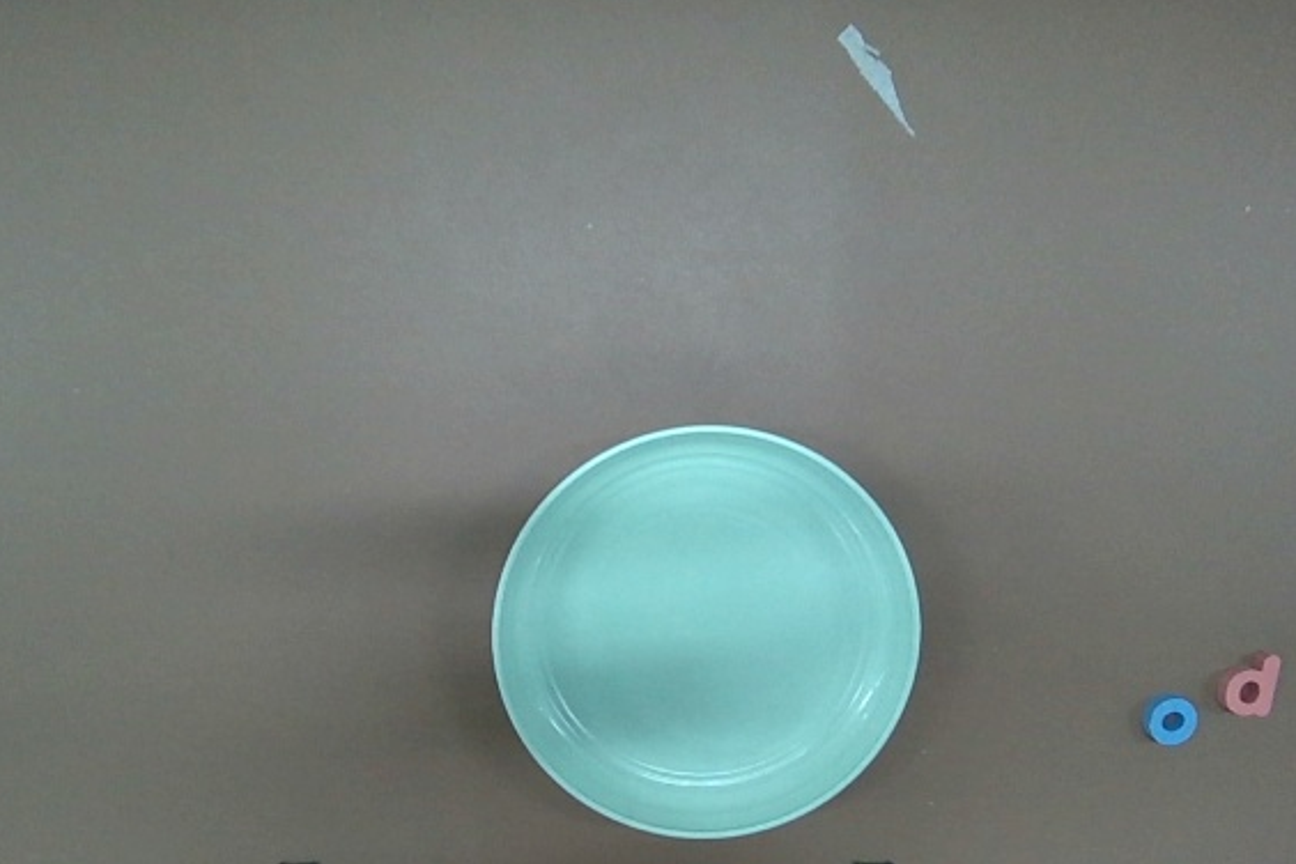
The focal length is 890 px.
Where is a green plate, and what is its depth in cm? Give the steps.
Pixel: (708, 626)
Opposite edges: (492, 633), (918, 633)
Span in the image = 918 - 492 = 426 px
Real span ~ 19.7 cm
Distance = focal length * real span / span in the image = 890 * 19.7 / 426 = 41.2 cm
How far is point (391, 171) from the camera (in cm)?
39.9
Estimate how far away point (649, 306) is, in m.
0.412
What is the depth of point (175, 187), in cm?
39.8
